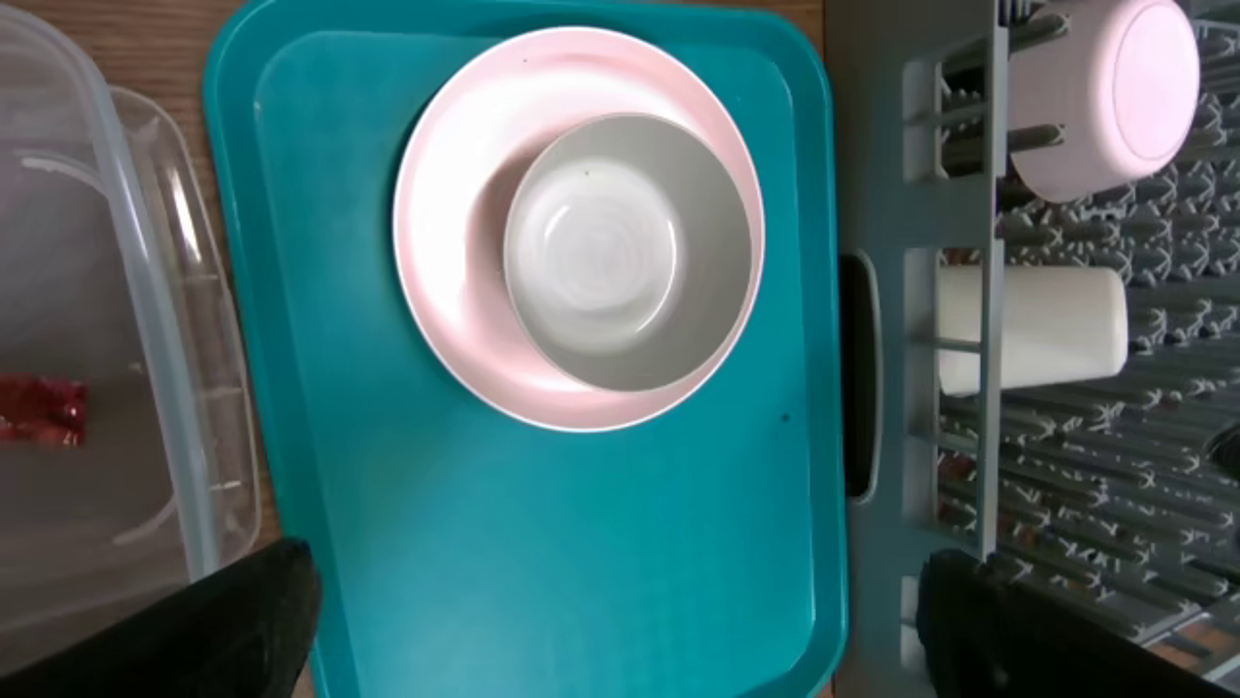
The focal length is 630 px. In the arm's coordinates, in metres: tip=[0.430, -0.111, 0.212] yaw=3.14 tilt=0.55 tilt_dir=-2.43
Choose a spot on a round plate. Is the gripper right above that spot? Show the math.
Round plate: pixel (566, 76)
Spot straight below the gripper: (422, 377)
Gap right in the picture ≈ 0.067 m
Gap up in the picture ≈ 0.140 m
Picture right, in the arm's axes = (cos(yaw), sin(yaw)) = (cos(3.14), sin(3.14)) = (-1.000, 0.002)
Picture up, in the arm's axes = (-sin(yaw), cos(yaw)) = (-0.002, -1.000)
Move = gap right × picture right + gap up × picture up = 0.067 × (-1.000, 0.002) + 0.140 × (-0.002, -1.000) = (-0.067, -0.140) m
Target = tip + move = (0.430, -0.111) + (-0.067, -0.140) = (0.363, -0.251) m
Distance to move = √((-0.067)² + (-0.140)²) = 0.155 m
Lined up (within 0.02 m)? 0.155 ≥ 0.02, so no
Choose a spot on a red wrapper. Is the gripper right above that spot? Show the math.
Red wrapper: pixel (41, 400)
Spot straight below the gripper: (422, 377)
Gap right in the picture ≈ -0.132 m
Gap up in the picture ≈ 0.002 m
Picture right, in the arm's axes = (cos(yaw), sin(yaw)) = (cos(3.14), sin(3.14)) = (-1.000, 0.002)
Picture up, in the arm's axes = (-sin(yaw), cos(yaw)) = (-0.002, -1.000)
Move = gap right × picture right + gap up × picture up = -0.132 × (-1.000, 0.002) + 0.002 × (-0.002, -1.000) = (0.132, -0.002) m
Target = tip + move = (0.430, -0.111) + (0.132, -0.002) = (0.562, -0.113) m
Distance to move = √(0.132² + (-0.002)²) = 0.132 m
Lined up (within 0.02 m)? 0.132 ≥ 0.02, so no
